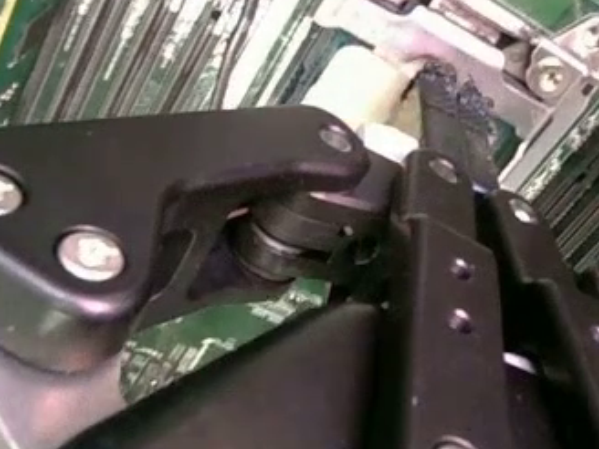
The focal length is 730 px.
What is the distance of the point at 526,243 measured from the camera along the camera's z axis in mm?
111

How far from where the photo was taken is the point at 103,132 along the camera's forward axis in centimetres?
8.9

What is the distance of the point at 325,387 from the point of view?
7.6 centimetres

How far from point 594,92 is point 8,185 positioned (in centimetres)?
13.0

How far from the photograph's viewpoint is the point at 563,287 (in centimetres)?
9.8

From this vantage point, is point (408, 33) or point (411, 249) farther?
point (408, 33)

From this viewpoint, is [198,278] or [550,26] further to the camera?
[550,26]

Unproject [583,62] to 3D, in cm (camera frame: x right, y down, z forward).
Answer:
(6.4, -3.6, 15.6)

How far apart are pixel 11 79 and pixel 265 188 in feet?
0.263

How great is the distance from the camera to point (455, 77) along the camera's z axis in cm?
15.6

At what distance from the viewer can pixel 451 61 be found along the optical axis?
6.10 inches

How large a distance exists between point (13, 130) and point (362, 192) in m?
0.051

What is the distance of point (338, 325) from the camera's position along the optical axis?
3.33 inches

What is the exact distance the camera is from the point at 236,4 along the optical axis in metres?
0.156

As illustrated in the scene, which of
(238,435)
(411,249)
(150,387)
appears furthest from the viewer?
(150,387)

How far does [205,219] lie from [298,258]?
0.019 m

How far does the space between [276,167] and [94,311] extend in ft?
0.126

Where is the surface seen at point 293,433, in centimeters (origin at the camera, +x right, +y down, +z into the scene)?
(0.0, 1.9, 6.9)

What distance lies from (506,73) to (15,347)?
12.3 centimetres

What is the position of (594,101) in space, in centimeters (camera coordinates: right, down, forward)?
(7.0, -2.9, 16.5)

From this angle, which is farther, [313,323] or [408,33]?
[408,33]

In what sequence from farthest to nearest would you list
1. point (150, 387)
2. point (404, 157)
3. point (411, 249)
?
point (150, 387), point (404, 157), point (411, 249)

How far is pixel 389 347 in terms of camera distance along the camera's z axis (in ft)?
0.259
